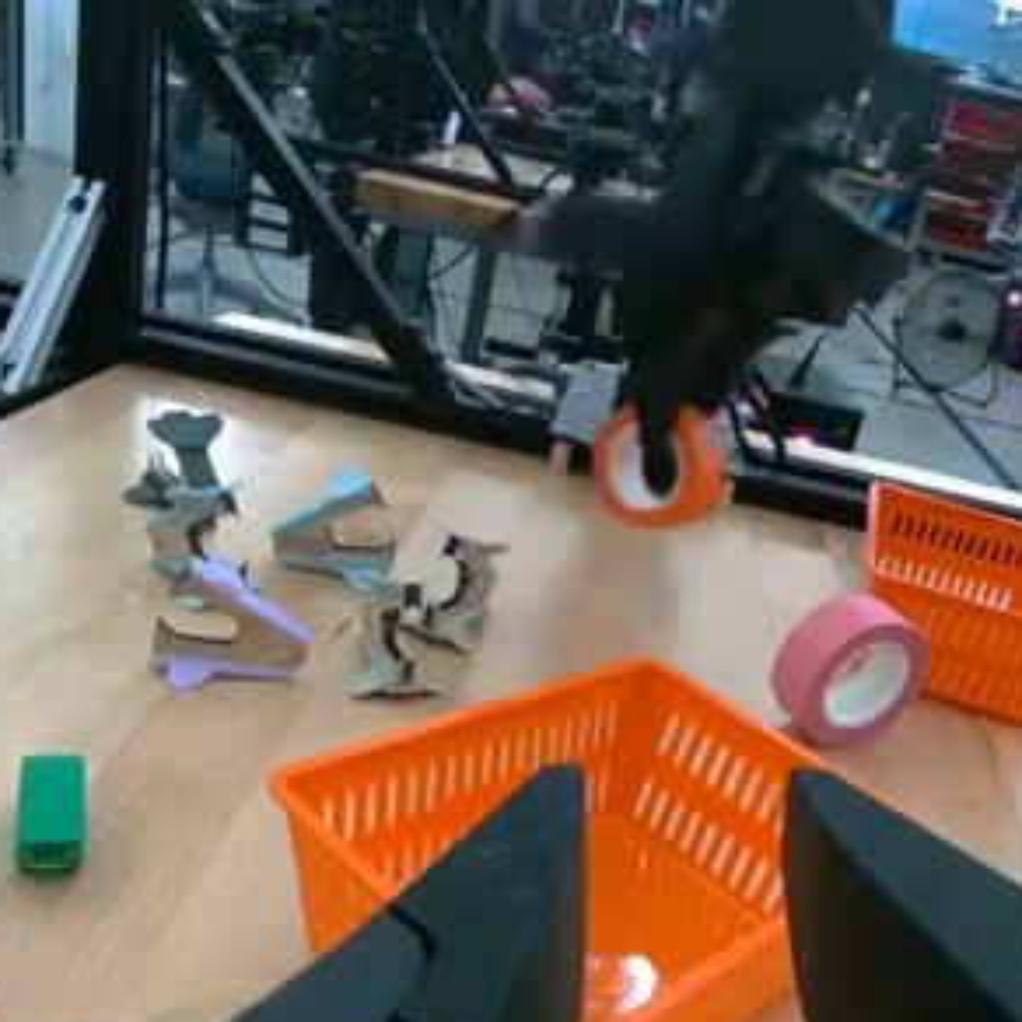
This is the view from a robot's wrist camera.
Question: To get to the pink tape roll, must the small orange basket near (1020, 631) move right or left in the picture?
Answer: Left

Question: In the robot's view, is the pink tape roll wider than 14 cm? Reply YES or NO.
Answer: NO

